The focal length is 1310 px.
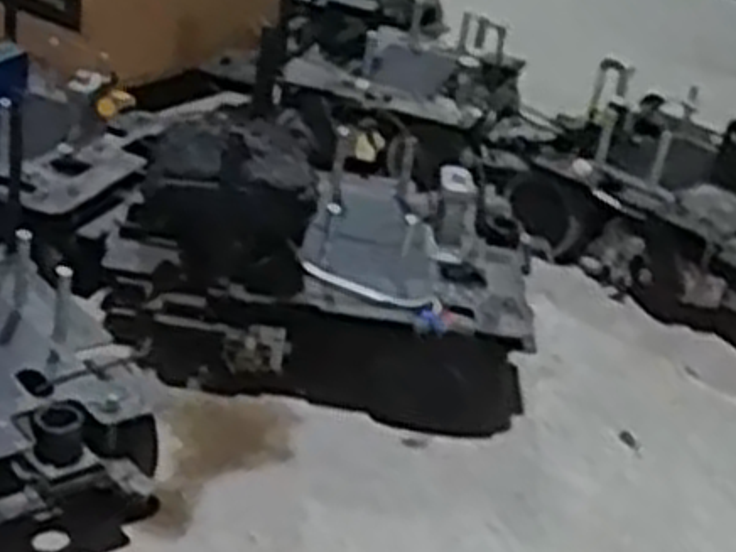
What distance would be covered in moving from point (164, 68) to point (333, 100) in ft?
1.408

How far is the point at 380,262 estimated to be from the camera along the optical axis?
1.964 m

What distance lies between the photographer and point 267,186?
1.703 meters

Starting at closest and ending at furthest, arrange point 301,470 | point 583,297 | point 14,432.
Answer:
1. point 14,432
2. point 301,470
3. point 583,297

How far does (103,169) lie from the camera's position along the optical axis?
2058mm

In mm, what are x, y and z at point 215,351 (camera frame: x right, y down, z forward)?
(-211, 105, 1795)

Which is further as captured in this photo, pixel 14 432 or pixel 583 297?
pixel 583 297

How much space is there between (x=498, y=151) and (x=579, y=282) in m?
0.425

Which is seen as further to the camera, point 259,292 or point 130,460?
point 259,292

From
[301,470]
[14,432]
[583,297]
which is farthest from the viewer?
[583,297]

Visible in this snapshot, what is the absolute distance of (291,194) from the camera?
5.649 feet

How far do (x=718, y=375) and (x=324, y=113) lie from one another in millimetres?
981

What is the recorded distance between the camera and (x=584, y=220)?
2.274m

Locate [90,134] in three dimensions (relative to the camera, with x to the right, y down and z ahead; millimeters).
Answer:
(-461, -236, 2141)

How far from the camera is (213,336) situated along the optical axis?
5.858 feet

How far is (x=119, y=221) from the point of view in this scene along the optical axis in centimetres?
201.7

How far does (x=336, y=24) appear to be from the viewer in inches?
107.79

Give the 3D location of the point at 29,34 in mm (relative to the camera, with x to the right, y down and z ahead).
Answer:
(-679, -486, 2572)

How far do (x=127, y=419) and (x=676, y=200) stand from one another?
43.29 inches

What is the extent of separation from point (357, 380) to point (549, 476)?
0.281m

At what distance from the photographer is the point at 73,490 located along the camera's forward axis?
1374 millimetres

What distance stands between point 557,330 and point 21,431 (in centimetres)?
101.1
